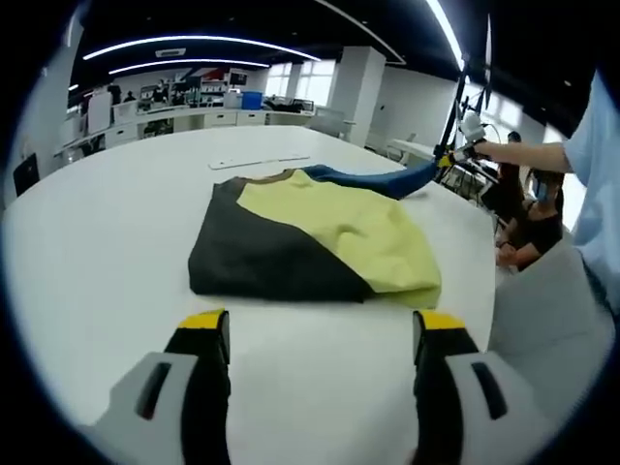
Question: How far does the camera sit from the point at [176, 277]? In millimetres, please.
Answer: I'd say 166 millimetres.

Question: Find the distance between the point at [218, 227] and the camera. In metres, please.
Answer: The point at [218, 227] sits about 0.227 metres away.

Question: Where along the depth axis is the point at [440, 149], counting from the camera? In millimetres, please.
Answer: I'd say 844 millimetres.

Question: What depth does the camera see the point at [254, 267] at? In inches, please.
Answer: Depth: 6.9 inches.

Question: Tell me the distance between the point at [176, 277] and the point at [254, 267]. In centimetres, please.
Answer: Straight line: 8.8 centimetres.

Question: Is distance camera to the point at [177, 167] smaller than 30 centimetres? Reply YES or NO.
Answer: NO.

